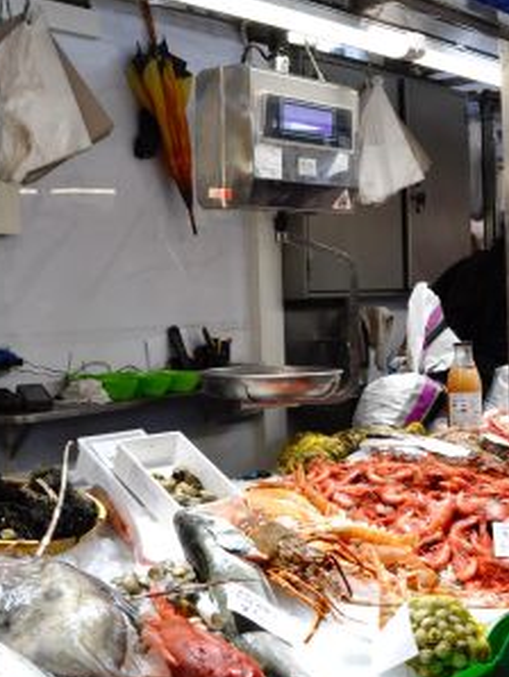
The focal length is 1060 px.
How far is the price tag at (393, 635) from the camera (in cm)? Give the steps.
Opposite edges: (401, 606), (400, 667)
Actual size ≈ 10.9 cm
Apparent size = √((401 − 400)² + (667 − 606)²) = 61 px
Distance from the camera = focal length × actual size ÷ apparent size = 1060 × 10.9 ÷ 61 = 189.4 cm
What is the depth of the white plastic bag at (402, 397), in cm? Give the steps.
Opposite edges: (359, 400), (440, 398)
Actual size ≈ 31.6 cm
Apparent size = √((440 − 359)² + (400 − 398)²) = 81 px
Distance from the camera = focal length × actual size ÷ apparent size = 1060 × 31.6 ÷ 81 = 413.5 cm
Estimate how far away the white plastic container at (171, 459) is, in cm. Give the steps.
Opposite edges: (115, 451), (236, 496)
Actual size ≈ 33.2 cm
Apparent size = √((236 − 115)² + (496 − 451)²) = 129 px
Distance from the camera = focal length × actual size ÷ apparent size = 1060 × 33.2 ÷ 129 = 272.8 cm
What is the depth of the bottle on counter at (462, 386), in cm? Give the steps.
Opposite edges: (463, 343), (465, 430)
Actual size ≈ 31.0 cm
Apparent size = √((465 − 463)² + (430 − 343)²) = 87 px
Distance from the camera = focal length × actual size ÷ apparent size = 1060 × 31.0 ÷ 87 = 377.7 cm
